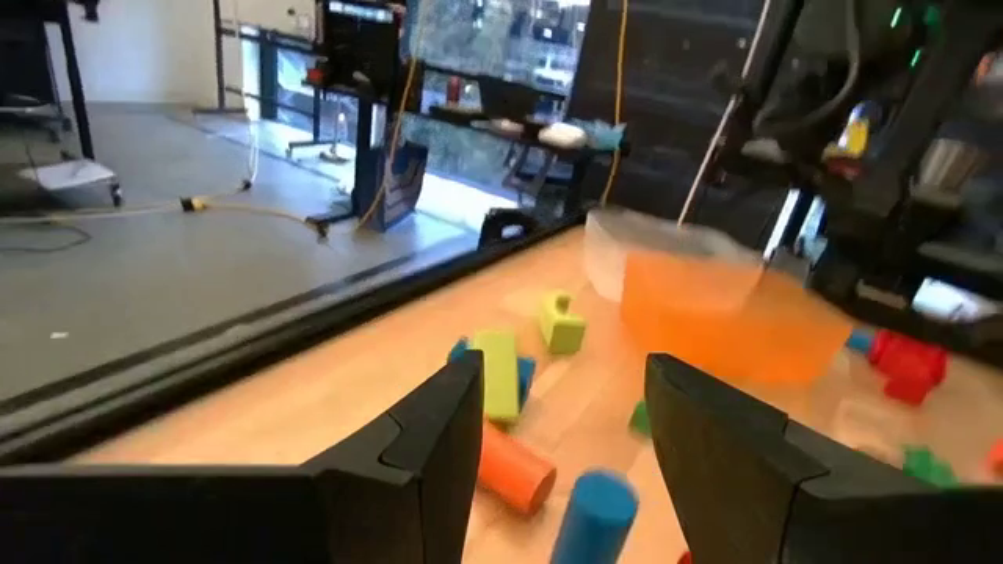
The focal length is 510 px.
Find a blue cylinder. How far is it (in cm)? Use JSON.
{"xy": [596, 513], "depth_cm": 21.5}
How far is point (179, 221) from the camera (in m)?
2.546
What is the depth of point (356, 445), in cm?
6.4
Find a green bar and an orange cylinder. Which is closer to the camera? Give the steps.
Green bar: pixel (497, 373), depth ≈ 32.9 cm
Orange cylinder: pixel (514, 469), depth ≈ 27.8 cm
Comparison: 27.8 < 32.9
Answer: orange cylinder
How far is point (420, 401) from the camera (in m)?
0.078
